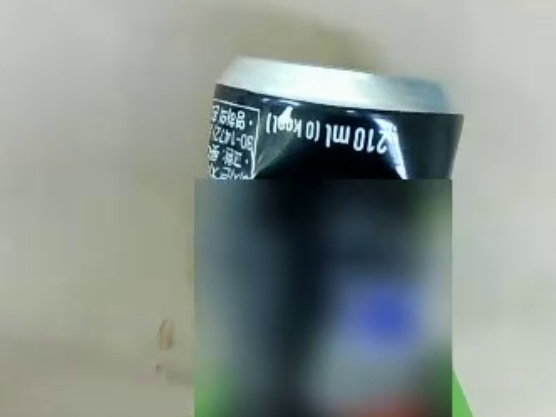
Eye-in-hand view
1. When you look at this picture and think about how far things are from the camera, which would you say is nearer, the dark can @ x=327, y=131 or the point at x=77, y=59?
the dark can @ x=327, y=131
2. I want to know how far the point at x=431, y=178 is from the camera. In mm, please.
117 millimetres
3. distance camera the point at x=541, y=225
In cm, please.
18.5 centimetres
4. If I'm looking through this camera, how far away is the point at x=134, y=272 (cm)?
17.8 centimetres
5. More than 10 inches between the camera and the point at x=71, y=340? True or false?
false
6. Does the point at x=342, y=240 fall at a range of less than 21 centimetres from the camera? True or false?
true
